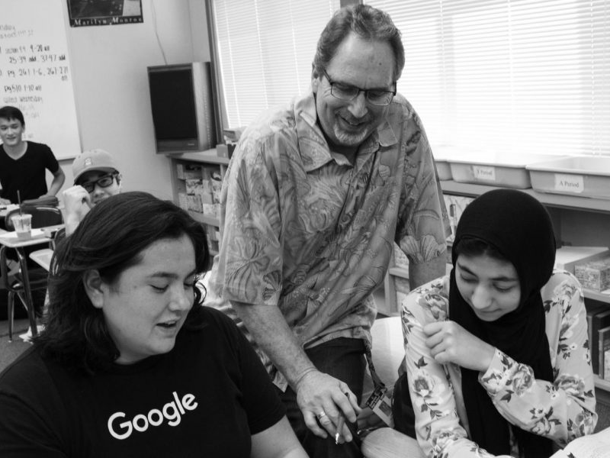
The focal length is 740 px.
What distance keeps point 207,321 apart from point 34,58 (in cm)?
490

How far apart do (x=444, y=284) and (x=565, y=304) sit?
26cm

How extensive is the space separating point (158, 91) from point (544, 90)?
3508 mm

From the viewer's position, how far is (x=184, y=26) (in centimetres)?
637

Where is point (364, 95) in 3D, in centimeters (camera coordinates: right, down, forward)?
(14, -31, 172)

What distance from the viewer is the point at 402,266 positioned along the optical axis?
4161mm

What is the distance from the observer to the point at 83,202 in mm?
3517

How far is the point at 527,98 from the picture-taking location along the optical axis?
3475 millimetres

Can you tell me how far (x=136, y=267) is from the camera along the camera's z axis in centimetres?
130

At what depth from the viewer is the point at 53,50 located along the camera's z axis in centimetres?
583

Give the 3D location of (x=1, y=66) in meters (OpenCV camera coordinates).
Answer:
(-2.31, -1.24, 5.61)

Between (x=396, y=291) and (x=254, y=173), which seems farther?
(x=396, y=291)

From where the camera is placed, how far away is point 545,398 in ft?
4.86

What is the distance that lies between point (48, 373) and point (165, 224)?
1.07ft

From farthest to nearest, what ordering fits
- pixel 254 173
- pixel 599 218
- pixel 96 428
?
pixel 599 218 → pixel 254 173 → pixel 96 428

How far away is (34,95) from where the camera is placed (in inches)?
227

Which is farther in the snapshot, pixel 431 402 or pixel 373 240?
pixel 373 240

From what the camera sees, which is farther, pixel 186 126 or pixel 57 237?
pixel 186 126

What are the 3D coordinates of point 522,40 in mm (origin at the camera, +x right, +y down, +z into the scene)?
(1003, -867, 3436)

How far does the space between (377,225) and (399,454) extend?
26.5 inches

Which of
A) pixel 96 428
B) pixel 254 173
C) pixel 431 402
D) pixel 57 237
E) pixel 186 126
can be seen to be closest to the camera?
pixel 96 428

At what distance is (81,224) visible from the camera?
133cm

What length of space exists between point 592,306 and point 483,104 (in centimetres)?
111
